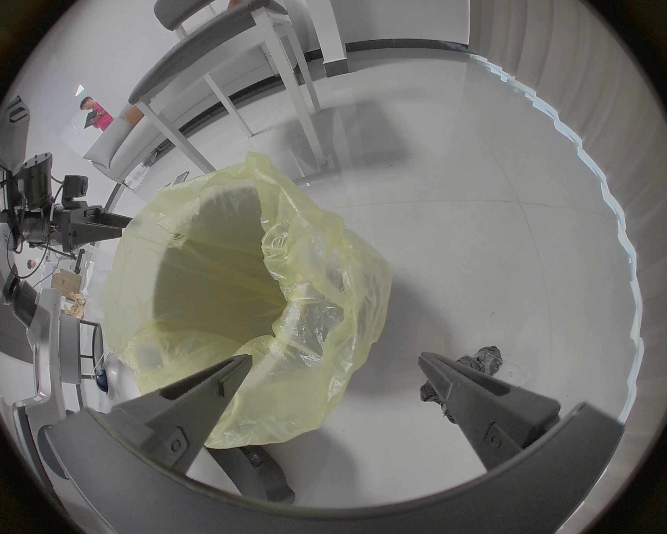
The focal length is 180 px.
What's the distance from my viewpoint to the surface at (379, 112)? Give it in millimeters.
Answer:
Around 515 millimeters
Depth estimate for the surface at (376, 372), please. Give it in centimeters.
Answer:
Around 29.8 centimeters
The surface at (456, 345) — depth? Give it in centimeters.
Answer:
Around 27.4 centimeters
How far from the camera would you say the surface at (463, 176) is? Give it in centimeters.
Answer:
Around 36.4 centimeters
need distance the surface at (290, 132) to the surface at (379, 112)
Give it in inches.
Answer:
Around 13.5 inches
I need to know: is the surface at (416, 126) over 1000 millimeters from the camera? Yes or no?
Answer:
No
